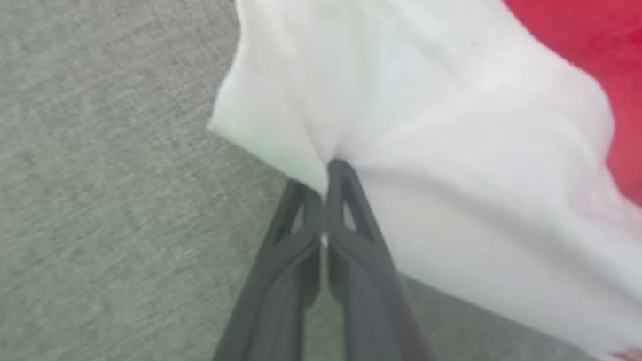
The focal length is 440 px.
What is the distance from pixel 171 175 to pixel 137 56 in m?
0.034

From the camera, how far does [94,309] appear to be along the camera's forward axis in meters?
0.109

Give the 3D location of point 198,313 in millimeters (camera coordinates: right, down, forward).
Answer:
(-30, 32, 109)

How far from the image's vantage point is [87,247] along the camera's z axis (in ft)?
0.364

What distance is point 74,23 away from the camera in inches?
4.67

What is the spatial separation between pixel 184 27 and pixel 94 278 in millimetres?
69

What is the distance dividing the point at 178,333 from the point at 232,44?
75 millimetres

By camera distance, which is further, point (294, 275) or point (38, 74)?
point (38, 74)

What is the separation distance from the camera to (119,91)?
0.116m

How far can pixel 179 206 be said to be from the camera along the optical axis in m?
0.112

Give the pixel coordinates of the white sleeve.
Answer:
[413, 105]

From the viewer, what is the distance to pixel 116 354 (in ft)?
0.355

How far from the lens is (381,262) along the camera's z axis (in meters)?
0.074

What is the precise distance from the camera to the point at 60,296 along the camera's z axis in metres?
0.110

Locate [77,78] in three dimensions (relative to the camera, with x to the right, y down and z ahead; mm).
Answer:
(-66, -28, 117)

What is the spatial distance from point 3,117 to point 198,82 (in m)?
0.052

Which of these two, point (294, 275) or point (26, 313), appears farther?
point (26, 313)
